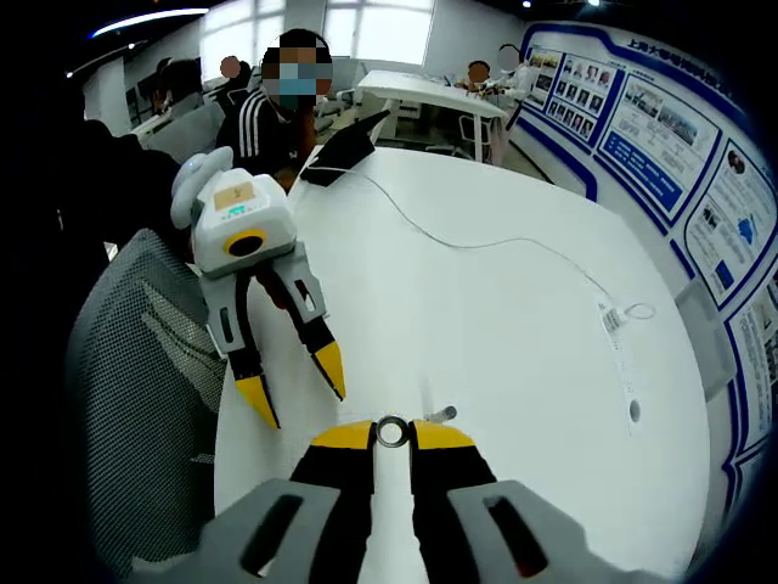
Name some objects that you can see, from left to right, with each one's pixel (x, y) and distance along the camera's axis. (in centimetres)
1. white desk: [393, 86]; 142.5 cm
2. white desk: [511, 336]; 31.2 cm

